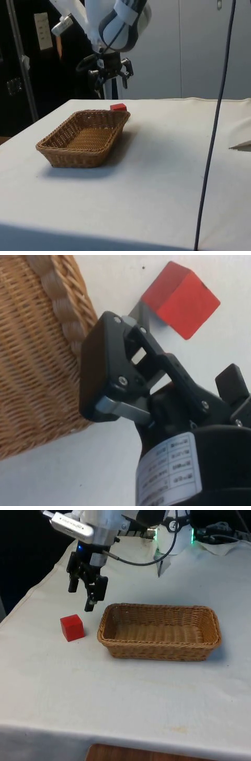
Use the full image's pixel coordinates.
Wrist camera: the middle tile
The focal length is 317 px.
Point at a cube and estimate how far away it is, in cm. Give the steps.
Location: (180, 300)
Edge pixels: (156, 278), (205, 320)
Apparent span = √((205 − 156)² + (320 − 278)²) = 65 px
Physical span ≈ 6.6 cm
Distance = focal length × physical span ÷ apparent span = 317 × 6.6 ÷ 65 = 32.2 cm
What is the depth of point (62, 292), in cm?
25.5
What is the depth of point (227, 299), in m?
0.365
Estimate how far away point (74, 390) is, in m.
0.327
